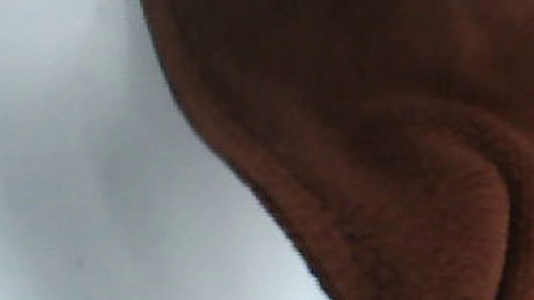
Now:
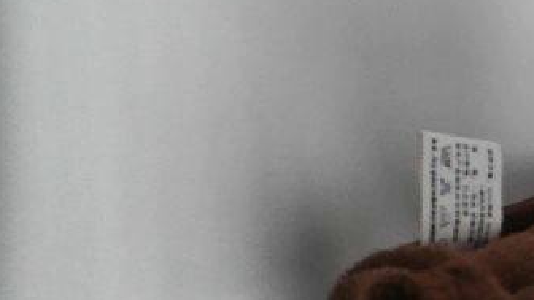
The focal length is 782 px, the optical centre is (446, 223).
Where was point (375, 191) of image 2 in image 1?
out of view
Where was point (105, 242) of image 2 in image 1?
out of view
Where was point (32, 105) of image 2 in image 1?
out of view
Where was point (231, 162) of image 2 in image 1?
out of view
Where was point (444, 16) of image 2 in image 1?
out of view
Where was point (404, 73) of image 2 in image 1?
out of view
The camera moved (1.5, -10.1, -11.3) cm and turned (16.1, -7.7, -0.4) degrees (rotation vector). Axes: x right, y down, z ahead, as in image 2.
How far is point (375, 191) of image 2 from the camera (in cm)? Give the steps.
In image 1: out of view, so can't triangulate
Estimated depth ≈ 28.2 cm
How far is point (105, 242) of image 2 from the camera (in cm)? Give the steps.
In image 1: out of view, so can't triangulate
Estimated depth ≈ 26.6 cm
